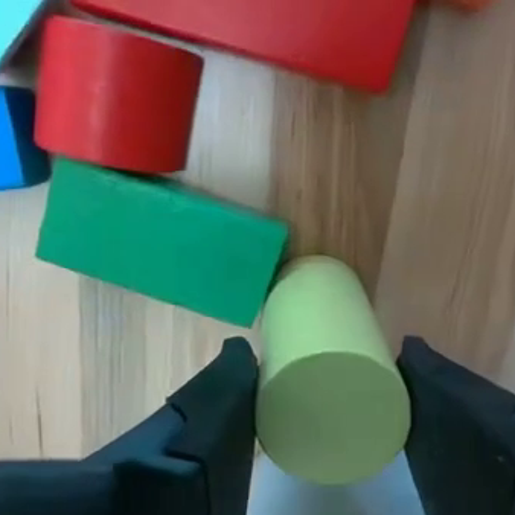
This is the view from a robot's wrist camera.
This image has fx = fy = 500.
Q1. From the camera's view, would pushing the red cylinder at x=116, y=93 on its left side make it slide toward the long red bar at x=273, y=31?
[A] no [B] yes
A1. B

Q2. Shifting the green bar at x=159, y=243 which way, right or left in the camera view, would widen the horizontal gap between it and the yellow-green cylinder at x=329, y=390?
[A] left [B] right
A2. A

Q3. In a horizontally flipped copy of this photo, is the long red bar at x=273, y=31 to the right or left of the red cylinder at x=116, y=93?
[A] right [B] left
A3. B

